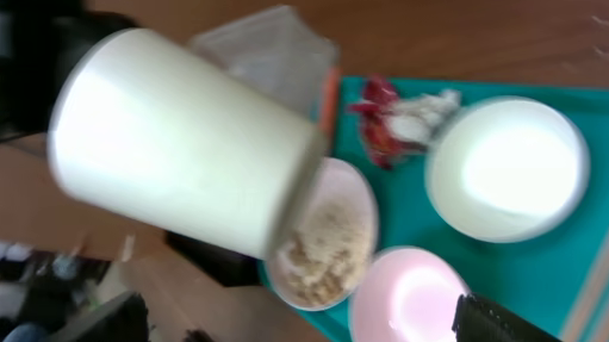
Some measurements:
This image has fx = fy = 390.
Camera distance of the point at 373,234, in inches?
16 inches.
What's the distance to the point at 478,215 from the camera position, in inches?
14 inches.
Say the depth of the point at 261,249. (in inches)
6 inches.
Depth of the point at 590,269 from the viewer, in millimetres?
288 millimetres.
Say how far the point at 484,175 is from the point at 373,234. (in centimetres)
13 centimetres.
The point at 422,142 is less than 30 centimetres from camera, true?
No.
